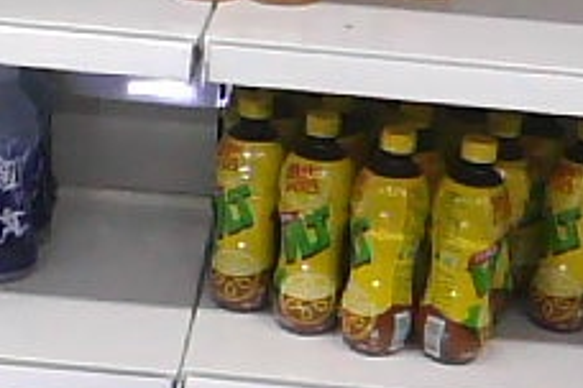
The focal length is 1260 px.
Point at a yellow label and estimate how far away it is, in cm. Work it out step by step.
Pixel: (249, 167)
Endpoints: (244, 275), (251, 142)
Size in pixels = sqrt((251 - 244)^2 + (275 - 142)^2) = 133 px
Real size: about 10.6 cm
Distance from the camera = focal length * real size / size in pixels = 1260 * 10.6 / 133 = 100.4 cm
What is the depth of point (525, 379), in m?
1.11
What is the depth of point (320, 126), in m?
0.96
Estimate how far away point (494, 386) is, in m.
1.10
